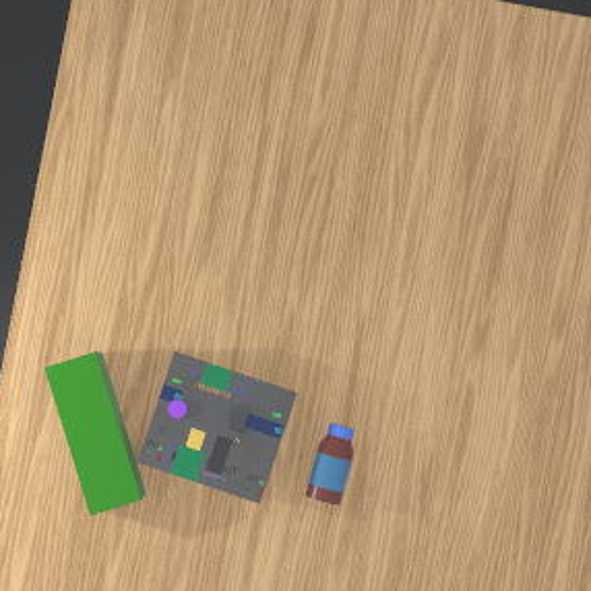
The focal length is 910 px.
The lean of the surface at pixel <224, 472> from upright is 90°.
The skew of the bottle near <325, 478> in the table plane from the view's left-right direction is 75°.
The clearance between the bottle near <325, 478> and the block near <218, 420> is 5 cm.
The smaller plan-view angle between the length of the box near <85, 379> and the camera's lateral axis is 72°.
